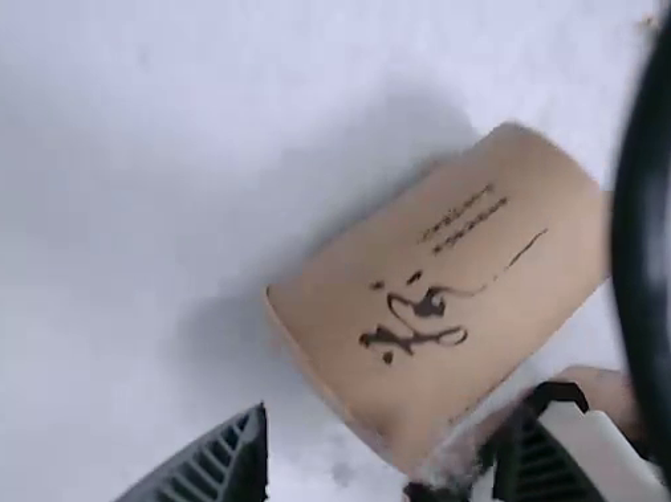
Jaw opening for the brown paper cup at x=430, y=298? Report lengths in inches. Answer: 2.2 inches
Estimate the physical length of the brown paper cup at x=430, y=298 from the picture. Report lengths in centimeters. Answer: 8.6 centimeters
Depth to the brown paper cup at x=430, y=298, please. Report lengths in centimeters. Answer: 15.0 centimeters
